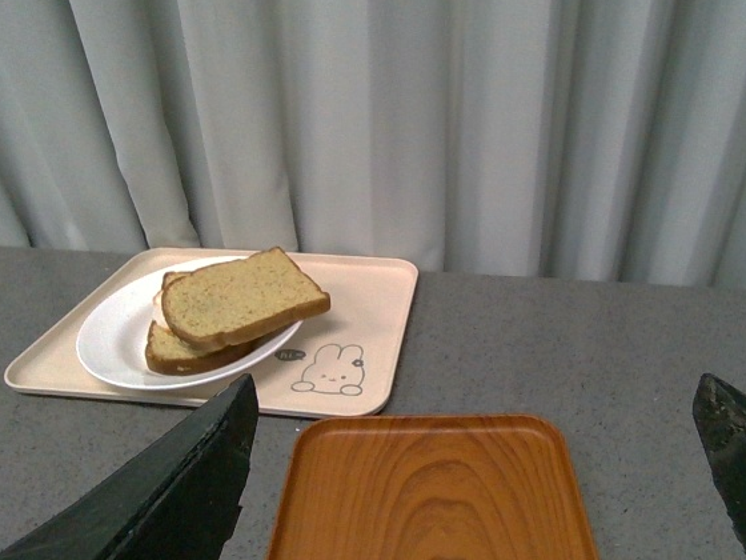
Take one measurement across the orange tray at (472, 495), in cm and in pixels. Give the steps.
Real size ≈ 22.5 cm
Opposite edges: (283, 497), (580, 497)
Apparent size = 580 − 283 = 297 px
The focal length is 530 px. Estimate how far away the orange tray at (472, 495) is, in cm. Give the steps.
Depth = focal length × real size ÷ apparent size = 530 × 22.5 ÷ 297 = 40.2 cm
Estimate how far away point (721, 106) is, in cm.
56.3
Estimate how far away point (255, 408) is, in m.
0.101
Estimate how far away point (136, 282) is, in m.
0.624
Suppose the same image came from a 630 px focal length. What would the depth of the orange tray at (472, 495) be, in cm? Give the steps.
Depth = focal length × real size ÷ apparent size = 630 × 22.5 ÷ 297 = 47.7 cm
